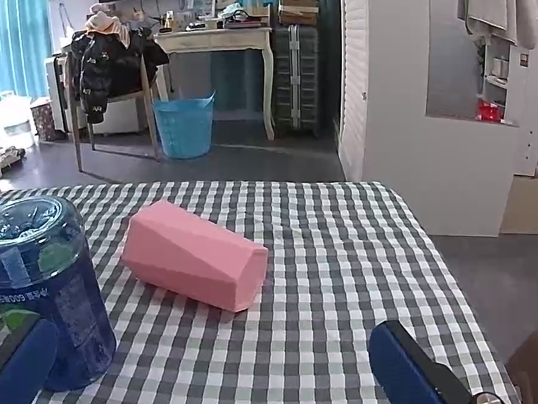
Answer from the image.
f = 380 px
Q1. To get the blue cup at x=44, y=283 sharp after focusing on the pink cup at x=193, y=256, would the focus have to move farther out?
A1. No.

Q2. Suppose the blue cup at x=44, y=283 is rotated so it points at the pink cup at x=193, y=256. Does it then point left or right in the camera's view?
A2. Right.

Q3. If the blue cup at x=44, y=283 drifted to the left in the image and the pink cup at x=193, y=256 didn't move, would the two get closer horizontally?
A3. No.

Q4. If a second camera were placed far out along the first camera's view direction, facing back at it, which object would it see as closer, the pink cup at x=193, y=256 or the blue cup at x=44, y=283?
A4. The pink cup.

